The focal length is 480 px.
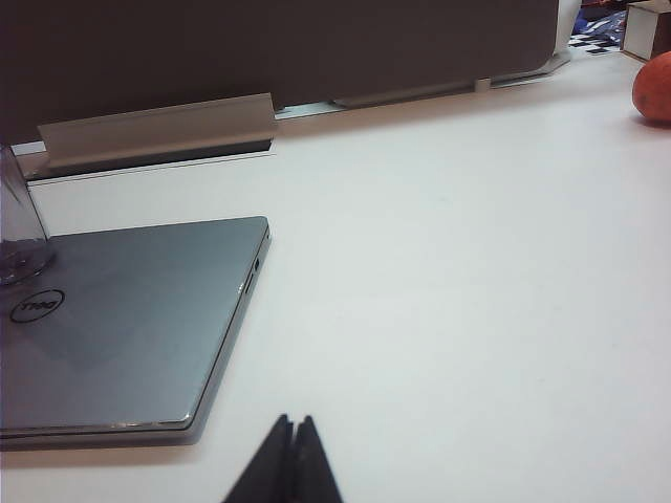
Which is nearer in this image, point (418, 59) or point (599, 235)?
point (599, 235)

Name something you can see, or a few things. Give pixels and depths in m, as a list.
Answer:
- cup [19, 232]: 0.390 m

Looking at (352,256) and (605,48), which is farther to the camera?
(605,48)

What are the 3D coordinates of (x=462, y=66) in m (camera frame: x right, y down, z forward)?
(0.183, -0.277, 0.723)

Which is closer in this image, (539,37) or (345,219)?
(345,219)

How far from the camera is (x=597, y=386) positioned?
261 millimetres

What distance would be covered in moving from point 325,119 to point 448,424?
57.7 cm

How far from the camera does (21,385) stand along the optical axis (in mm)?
300

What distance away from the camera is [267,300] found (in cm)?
37.0

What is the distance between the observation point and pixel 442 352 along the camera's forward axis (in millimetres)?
298

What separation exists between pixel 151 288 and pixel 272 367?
0.421 feet

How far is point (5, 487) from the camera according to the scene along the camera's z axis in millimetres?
260

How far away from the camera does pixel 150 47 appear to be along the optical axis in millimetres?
704

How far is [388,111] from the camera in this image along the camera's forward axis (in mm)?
727

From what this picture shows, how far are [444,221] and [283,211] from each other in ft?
0.55

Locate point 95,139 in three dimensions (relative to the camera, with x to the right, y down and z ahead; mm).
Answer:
(-384, -172, 749)

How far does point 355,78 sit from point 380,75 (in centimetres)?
3.7

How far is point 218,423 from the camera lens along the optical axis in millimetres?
277
